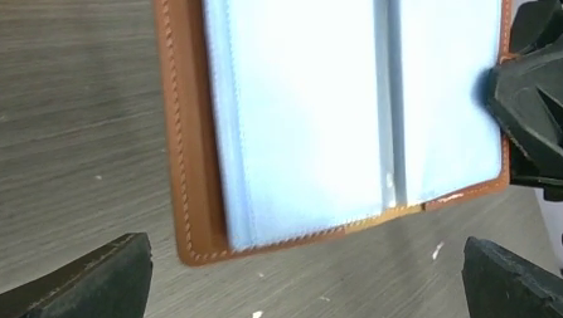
The depth of the spot at column 116, row 33 is 0.33 m.
The spot at column 387, row 102 sits 0.19 m from the camera.
The vector from the spot at column 387, row 102 to the spot at column 426, row 179 has a length of 0.03 m.
From the lens, the spot at column 45, row 223 is about 0.27 m away.
The scene depth at the spot at column 415, row 113 is 0.19 m.
